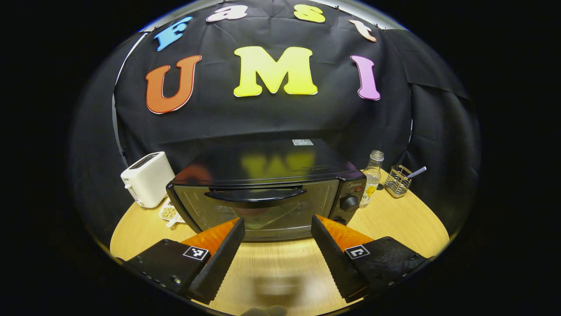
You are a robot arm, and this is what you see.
(1) Checking: how far is the handle near column 256, row 195 from my camera right now? Measure in inches.
Solution: ~6.3 inches
(2) Checking: how far is the black electric oven near column 263, row 164 from my camera right now? Measure in inches.
Solution: ~8.8 inches
(3) Checking: how far is the spot at column 180, row 87 from my camera right now? Measure in inches.
Solution: ~15.4 inches
(4) Checking: how far is the spot at column 321, row 238 from my camera right now? Measure in inches.
Solution: ~4.2 inches
(5) Checking: how far is the spot at column 177, row 199 from my camera right now? Measure in inches.
Solution: ~6.9 inches
(6) Checking: how far is the spot at column 163, row 127 from my camera right now? Measure in inches.
Solution: ~16.8 inches
